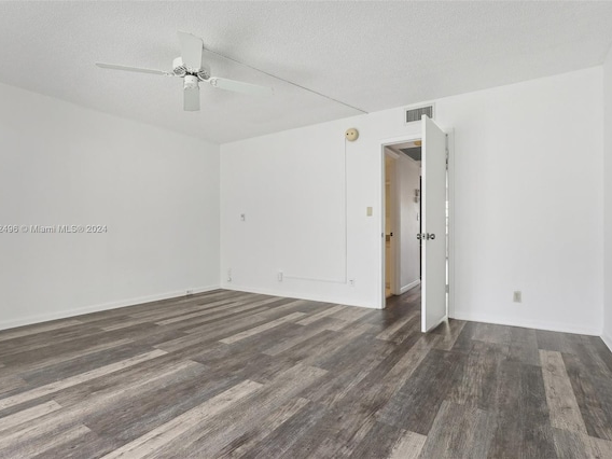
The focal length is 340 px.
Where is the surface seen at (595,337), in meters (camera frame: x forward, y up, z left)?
(2.99, -0.98, -2.62)

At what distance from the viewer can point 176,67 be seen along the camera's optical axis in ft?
8.82

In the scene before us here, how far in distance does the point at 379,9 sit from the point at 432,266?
2.28m

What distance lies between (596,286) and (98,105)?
5679mm

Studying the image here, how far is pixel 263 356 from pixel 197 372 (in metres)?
0.52

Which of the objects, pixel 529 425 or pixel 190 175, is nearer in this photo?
pixel 529 425

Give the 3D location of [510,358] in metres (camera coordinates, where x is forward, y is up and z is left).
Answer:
(2.60, -1.01, -1.60)

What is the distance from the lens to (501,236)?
11.5 ft

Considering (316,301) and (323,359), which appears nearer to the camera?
(323,359)

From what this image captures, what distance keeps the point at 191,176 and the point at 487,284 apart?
452 cm

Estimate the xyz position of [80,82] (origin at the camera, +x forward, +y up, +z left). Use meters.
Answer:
(3.49, 1.49, 2.29)

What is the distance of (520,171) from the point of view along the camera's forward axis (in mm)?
3406

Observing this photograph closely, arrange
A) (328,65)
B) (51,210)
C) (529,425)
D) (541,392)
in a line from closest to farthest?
1. (529,425)
2. (541,392)
3. (328,65)
4. (51,210)

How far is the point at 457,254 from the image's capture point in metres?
3.75

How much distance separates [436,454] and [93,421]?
1.75 metres

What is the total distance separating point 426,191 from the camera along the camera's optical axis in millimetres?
3212

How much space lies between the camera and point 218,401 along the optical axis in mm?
2022

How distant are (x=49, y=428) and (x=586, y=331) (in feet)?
13.6

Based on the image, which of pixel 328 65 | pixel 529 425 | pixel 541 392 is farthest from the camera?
pixel 328 65

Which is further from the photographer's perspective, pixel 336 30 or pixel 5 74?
pixel 5 74

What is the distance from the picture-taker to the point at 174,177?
207 inches

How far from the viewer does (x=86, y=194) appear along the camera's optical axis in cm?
431

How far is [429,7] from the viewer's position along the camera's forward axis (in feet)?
7.34
